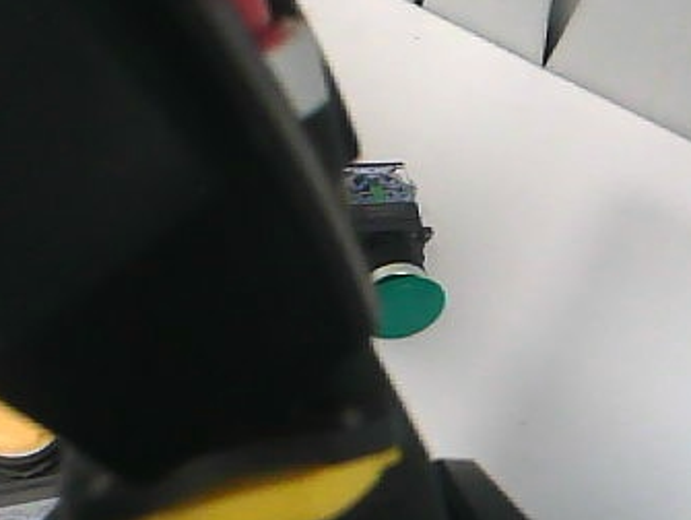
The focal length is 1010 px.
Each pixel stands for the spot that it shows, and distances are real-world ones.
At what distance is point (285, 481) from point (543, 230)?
0.43 metres

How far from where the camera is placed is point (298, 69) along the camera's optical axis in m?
0.09

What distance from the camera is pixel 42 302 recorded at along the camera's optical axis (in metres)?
0.06

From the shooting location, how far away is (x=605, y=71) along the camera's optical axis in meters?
0.55

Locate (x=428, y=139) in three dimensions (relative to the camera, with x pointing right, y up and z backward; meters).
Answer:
(0.042, 0.061, -0.523)

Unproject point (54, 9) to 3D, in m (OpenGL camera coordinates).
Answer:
(-0.016, 0.014, -0.055)

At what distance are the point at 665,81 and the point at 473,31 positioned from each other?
10.7 cm

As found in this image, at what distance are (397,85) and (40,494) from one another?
0.944ft

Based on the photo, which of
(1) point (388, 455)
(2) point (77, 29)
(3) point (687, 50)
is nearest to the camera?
(2) point (77, 29)

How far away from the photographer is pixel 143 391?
7.0 cm

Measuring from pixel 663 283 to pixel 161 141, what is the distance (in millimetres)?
460

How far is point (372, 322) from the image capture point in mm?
79

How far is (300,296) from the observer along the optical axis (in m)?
0.07

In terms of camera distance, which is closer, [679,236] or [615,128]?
[679,236]

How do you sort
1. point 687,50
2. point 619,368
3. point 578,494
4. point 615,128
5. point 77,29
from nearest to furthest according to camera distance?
point 77,29
point 578,494
point 619,368
point 687,50
point 615,128

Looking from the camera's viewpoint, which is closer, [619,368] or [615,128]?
[619,368]

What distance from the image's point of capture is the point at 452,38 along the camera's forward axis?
1.870 feet

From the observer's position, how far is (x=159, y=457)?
75 mm

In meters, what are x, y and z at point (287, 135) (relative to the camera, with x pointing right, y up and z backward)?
(-0.004, 0.008, -0.066)

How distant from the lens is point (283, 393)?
76 mm

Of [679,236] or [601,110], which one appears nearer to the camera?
[679,236]

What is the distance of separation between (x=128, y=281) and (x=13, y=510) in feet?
1.07
